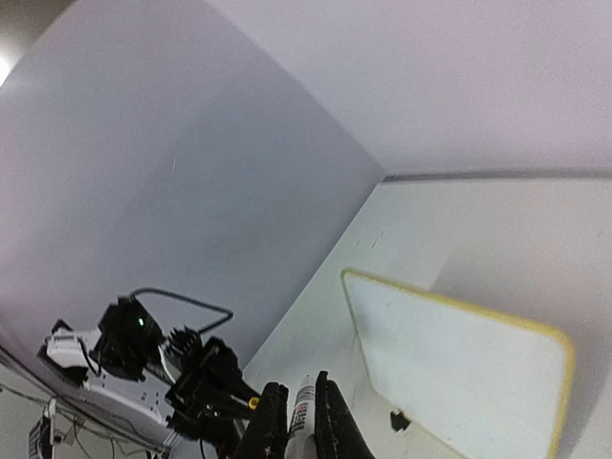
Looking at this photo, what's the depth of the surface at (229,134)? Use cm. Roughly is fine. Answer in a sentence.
Looking through the camera, the surface at (229,134) is about 78 cm away.
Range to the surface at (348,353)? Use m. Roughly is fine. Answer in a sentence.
The distance from the camera to the surface at (348,353) is 0.58 m.
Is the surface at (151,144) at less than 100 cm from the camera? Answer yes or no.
Yes.
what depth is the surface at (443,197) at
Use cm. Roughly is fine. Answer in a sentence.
The surface at (443,197) has a depth from the camera of 66 cm.
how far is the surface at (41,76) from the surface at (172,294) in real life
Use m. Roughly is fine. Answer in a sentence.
Between the surface at (172,294) and the surface at (41,76), the distance is 0.65 m.
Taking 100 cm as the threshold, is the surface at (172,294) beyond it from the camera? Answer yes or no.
No.
